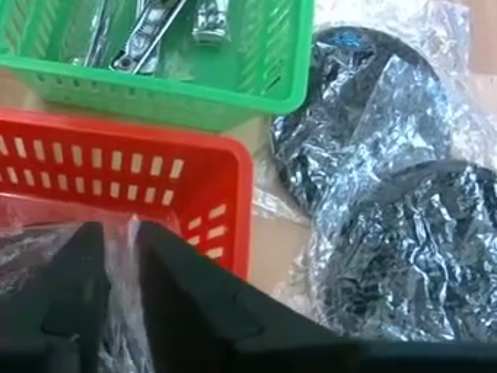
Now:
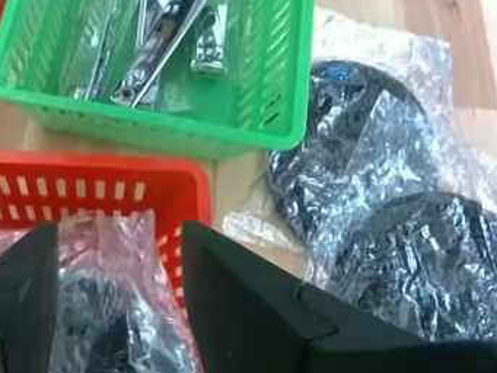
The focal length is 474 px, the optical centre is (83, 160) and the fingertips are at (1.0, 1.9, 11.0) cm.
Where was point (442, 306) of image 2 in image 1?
[452, 277]
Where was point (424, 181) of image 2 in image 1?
[436, 149]
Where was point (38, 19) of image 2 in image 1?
out of view
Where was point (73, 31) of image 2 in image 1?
[73, 1]
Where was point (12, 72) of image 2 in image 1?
[7, 39]
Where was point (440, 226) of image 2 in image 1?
[452, 195]
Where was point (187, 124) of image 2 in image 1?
[185, 88]
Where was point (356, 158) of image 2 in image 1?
[363, 125]
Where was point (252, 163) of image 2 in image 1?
[255, 131]
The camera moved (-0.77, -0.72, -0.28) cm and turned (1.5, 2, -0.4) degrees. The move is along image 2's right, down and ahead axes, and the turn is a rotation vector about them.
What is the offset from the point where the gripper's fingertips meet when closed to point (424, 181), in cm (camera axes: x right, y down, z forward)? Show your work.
Match in image 1: (436, 149)
Lens distortion: small
With the camera's turn undone = (436, 149) rotated by (-1.5, -2, 0.4) degrees = (411, 164)
Disparity in y = 164 - 181 = -17 px
Pixels from centre = 164 - 160 = 4 px
Depth = (focal length × move down - pixels from centre × move ahead) / disparity = (474 × (-0.72) - 4 × (-0.28)) / (-17) = (-341.28 - (-1.12)) / (-17) = -340.16 / (-17) = 20.0 cm
Right of the camera ≈ 14.6 cm
Down from the camera ≈ 0.9 cm
Offset = (right, down, depth) - fingertips = (14.6, 0.9, 20.0) - (1.0, 1.9, 11.0) = (13.6, -1.0, 9.0) cm
Would the fingertips close on that exact spot? no
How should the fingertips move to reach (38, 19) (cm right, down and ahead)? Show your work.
Match in image 1: out of view, so can't triangulate
Depth ≈ 20.4 cm
Right of the camera = (x - centre x) × depth / focal length = (38 - 83) × 20.4 / 474 = -1.9 cm
Down from the camera = (y - centre y) × depth / focal length = (19 - 160) × 20.4 / 474 = -6.1 cm
Offset = (right, down, depth) - fingertips = (-1.9, -6.1, 20.4) - (1.0, 1.9, 11.0) = (-2.9, -8.0, 9.4) cm
Would the fingertips close on that exact spot? no
